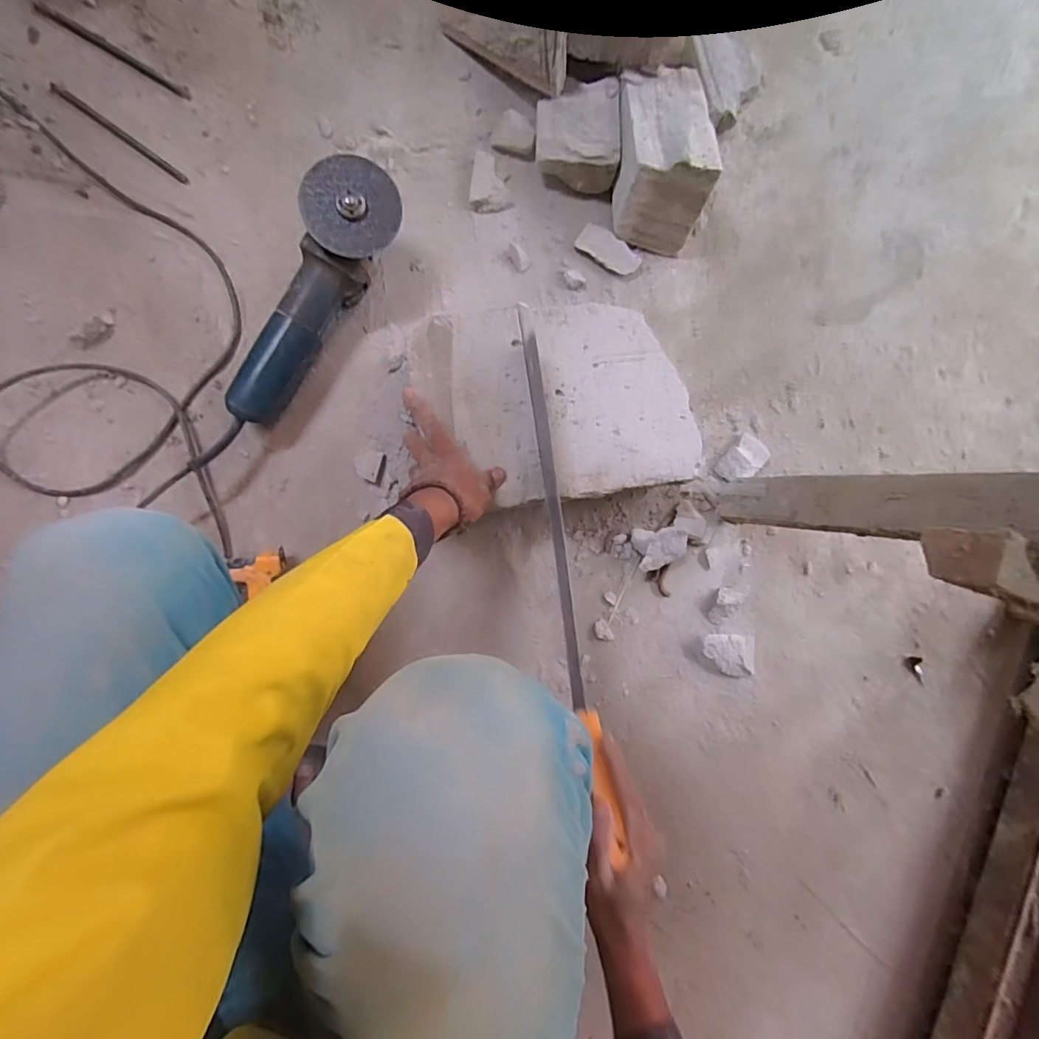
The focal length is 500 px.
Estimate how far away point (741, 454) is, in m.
0.658
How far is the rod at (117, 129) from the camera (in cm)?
53.6
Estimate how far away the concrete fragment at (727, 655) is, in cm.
66.5
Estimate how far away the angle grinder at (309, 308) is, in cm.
54.1
